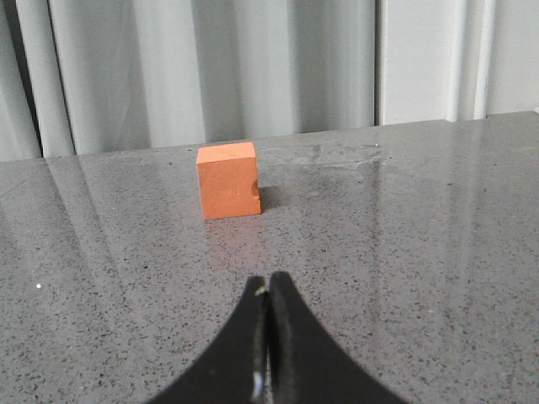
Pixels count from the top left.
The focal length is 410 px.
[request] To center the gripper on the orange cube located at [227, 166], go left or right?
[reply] left
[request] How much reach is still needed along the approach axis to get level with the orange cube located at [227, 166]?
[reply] ~27.8 cm
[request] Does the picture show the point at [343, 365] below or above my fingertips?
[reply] below
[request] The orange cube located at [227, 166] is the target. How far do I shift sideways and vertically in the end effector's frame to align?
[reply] left by 4.0 cm / down by 4.3 cm
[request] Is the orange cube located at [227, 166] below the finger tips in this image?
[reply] no
